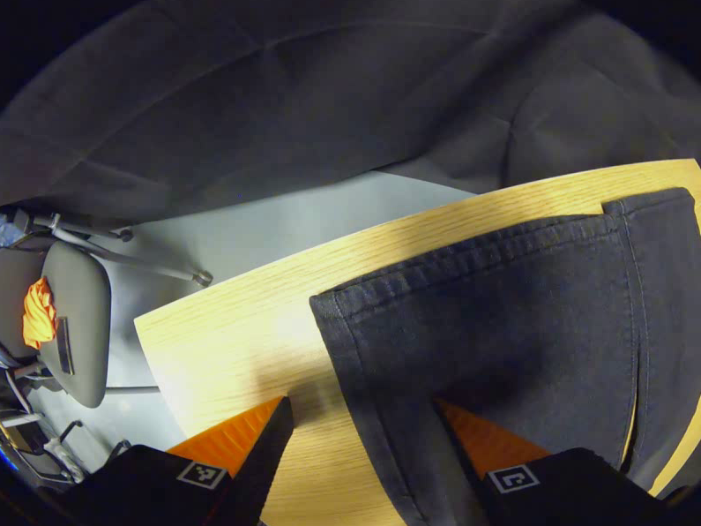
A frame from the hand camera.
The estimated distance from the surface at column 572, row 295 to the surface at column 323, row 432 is 183 millimeters.
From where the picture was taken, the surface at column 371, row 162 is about 810 millimeters away.
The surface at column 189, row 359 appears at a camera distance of 151 millimeters.
